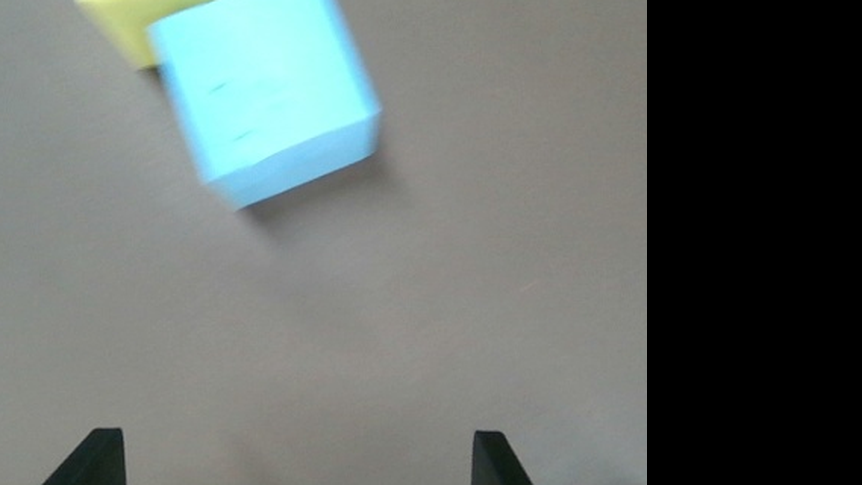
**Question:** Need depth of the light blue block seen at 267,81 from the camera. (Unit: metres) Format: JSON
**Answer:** {"answer_m": 0.199}

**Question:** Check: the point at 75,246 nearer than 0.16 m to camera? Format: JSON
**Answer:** {"answer": false}

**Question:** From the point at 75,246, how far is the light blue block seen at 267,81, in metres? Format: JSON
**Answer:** {"answer_m": 0.120}

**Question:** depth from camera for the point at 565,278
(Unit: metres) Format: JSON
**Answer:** {"answer_m": 0.245}

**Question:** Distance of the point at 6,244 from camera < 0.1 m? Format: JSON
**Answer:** {"answer": false}

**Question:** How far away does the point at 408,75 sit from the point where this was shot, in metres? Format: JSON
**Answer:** {"answer_m": 0.258}

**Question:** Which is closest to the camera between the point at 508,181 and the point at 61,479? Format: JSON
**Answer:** {"answer": "point at 61,479"}

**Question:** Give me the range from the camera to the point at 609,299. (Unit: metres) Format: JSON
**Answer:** {"answer_m": 0.244}

